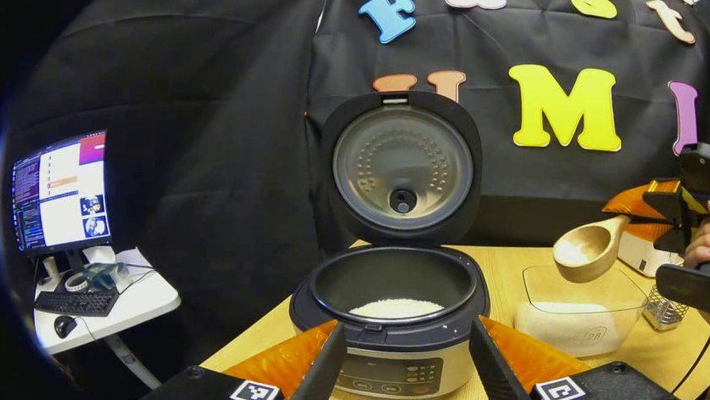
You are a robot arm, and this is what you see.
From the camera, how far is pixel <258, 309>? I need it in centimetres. Approximately 90.1 cm.
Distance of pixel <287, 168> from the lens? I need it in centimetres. It's roughly 94.0 cm from the lens.
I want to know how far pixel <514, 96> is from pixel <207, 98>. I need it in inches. They're about 37.5 in apart.
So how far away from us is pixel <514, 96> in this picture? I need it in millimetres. The camera is 630 mm from pixel <514, 96>.
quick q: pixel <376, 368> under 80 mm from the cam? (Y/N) N
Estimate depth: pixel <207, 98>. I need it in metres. It's 0.729 m away.
